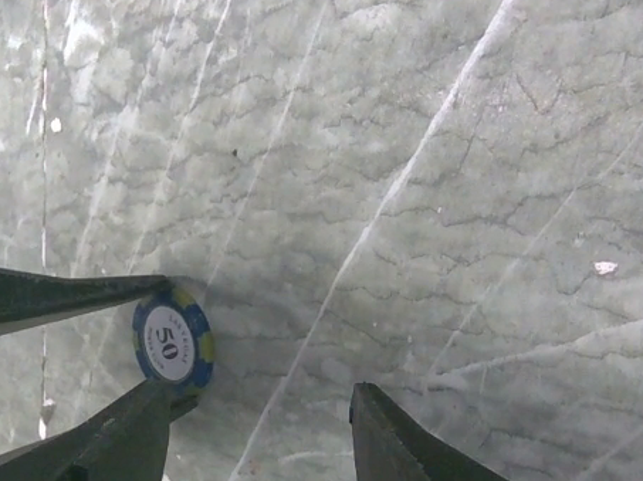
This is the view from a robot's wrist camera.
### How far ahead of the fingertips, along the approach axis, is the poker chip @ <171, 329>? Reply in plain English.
The remaining forward travel before the fingers are even with the poker chip @ <171, 329> is 51 mm.

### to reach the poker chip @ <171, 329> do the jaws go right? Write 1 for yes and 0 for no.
0

